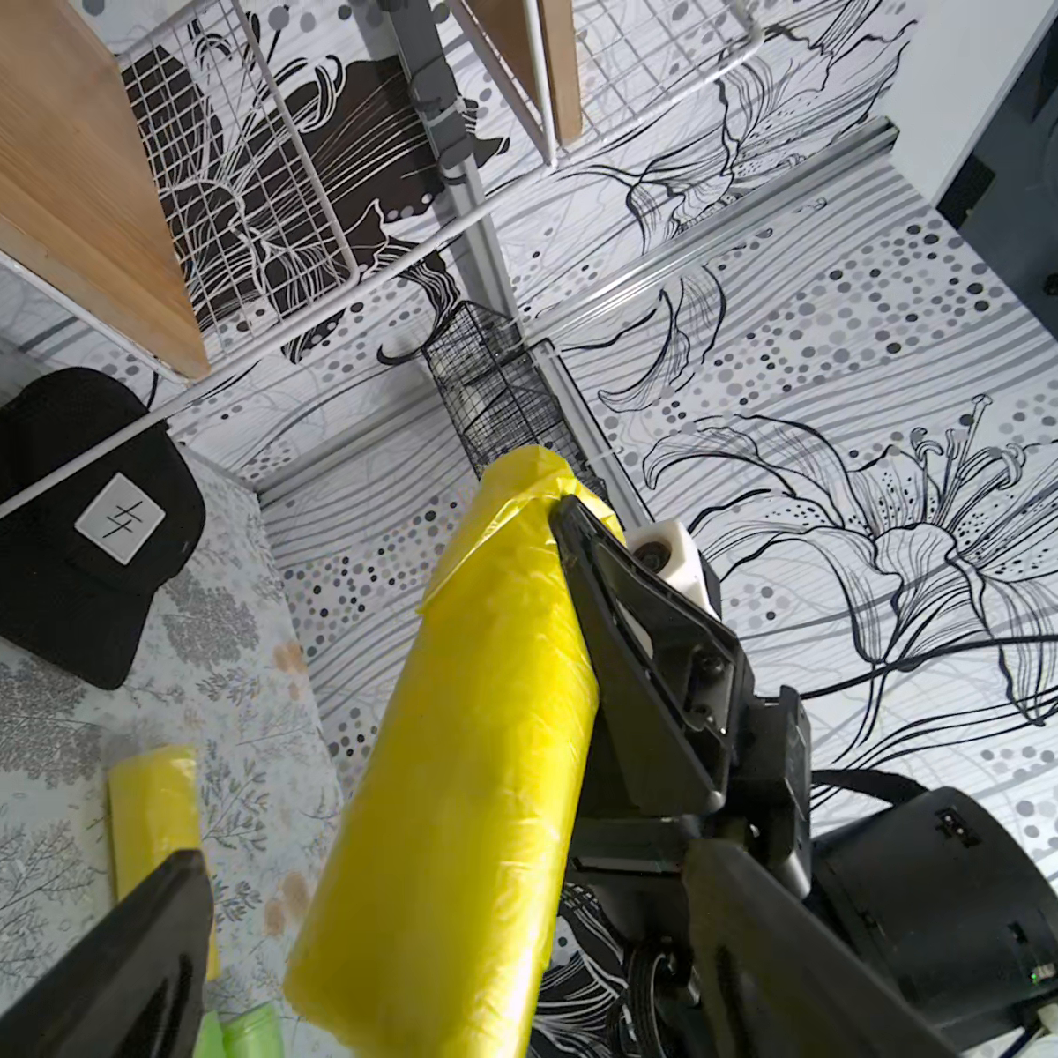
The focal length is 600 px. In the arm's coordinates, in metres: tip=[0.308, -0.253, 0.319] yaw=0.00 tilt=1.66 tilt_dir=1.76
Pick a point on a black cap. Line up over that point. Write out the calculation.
Black cap: at (63, 522)
Going straight down, the gripper lands: left of the picture
Gap right in the picture ≈ -0.098 m (measured parallel to the ground, though from here the point appears right of the landing spot)
Gap up in the picture ≈ 0.327 m
Picture right, in the arm's axes = (cos(yaw), sin(yaw)) = (cos(0.00), sin(0.00)) = (1.000, 0.000)
Picture up, in the arm's axes = (-sin(yaw), cos(yaw)) = (0.000, 1.000)
Move = gap right × picture right + gap up × picture up = -0.098 × (1.000, 0.000) + 0.327 × (0.000, 1.000) = (-0.098, 0.327) m
New position = tip + move = (0.308, -0.253) + (-0.098, 0.327) = (0.210, 0.074) m
Length of the move = √((-0.098)² + 0.327²) = 0.341 m
Lined up before moving (within 0.02 m)? 0.341 ≥ 0.02, so no
